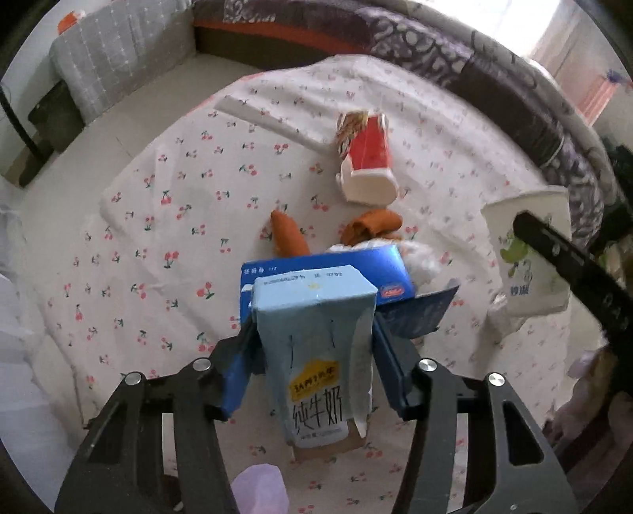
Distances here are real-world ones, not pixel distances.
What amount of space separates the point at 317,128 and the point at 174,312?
0.238 m

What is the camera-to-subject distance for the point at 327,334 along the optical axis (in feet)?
0.310

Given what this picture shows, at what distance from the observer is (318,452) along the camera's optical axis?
111 millimetres

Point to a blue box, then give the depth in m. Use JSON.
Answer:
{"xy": [380, 273], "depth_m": 0.147}

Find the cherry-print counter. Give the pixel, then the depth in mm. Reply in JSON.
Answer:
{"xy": [166, 221], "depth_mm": 194}

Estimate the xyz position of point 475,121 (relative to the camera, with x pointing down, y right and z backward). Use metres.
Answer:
(-0.243, 0.280, -0.311)

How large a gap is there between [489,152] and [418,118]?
12.6cm

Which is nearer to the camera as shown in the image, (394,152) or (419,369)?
(419,369)

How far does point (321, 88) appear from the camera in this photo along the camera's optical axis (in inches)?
11.02

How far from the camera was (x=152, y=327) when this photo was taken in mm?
162

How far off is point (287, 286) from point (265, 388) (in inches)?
4.10

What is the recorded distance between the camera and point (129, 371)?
0.144 meters

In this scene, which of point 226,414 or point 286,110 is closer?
point 226,414

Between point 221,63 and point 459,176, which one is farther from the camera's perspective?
point 221,63

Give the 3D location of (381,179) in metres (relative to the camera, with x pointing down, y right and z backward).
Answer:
(-0.068, 0.056, -0.196)

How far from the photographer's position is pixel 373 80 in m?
0.303

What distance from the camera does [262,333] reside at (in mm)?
91

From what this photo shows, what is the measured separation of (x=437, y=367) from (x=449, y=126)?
0.352 meters

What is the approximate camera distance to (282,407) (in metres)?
0.101

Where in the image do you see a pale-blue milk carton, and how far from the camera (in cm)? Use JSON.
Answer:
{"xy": [317, 356], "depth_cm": 9.6}
